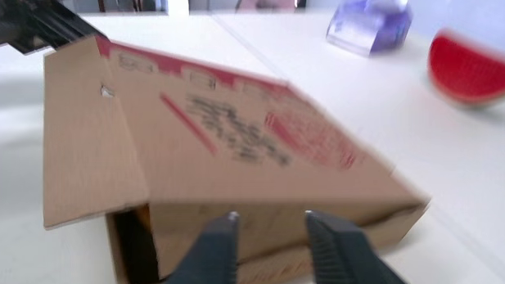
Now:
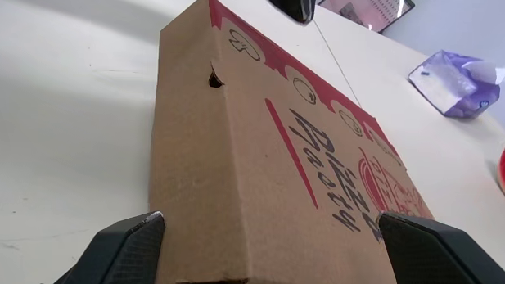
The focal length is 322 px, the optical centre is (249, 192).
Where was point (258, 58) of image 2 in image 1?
[150, 71]
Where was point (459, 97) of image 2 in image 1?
[375, 33]
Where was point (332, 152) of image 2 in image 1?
[233, 118]
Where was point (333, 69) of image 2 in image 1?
[253, 56]
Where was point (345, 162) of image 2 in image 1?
[248, 122]
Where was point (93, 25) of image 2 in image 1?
[26, 103]
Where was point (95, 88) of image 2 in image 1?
[41, 149]
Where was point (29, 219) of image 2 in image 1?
[17, 258]
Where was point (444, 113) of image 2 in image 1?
[369, 52]
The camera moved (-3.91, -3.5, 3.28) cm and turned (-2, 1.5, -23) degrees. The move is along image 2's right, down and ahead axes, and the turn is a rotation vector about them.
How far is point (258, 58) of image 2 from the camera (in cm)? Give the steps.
Match in image 1: (150, 71)
Lens distortion: small
Without the rotation = (150, 71) rotated by (2, -1.5, 23) degrees = (198, 26)
Parallax in x = 198 - 258 = -60 px
Pixels from centre = 198 - 249 = -51 px
Depth = (focal length * move right - pixels from centre * move ahead) / parallax = (322 * (-3.91) - (-51) * 3.28) / (-60) = (-1259.02 - (-167.28)) / (-60) = -1091.74 / (-60) = 18.2 cm
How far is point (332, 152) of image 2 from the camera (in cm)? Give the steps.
Match in image 1: (233, 118)
Lens distortion: small
Without the rotation = (233, 118) rotated by (2, -1.5, 23) degrees = (257, 104)
Parallax in x = 257 - 332 = -75 px
Pixels from centre = 257 - 249 = 8 px
Depth = (focal length * move right - pixels from centre * move ahead) / parallax = (322 * (-3.91) - 8 * 3.28) / (-75) = (-1259.02 - 26.24) / (-75) = -1285.26 / (-75) = 17.1 cm
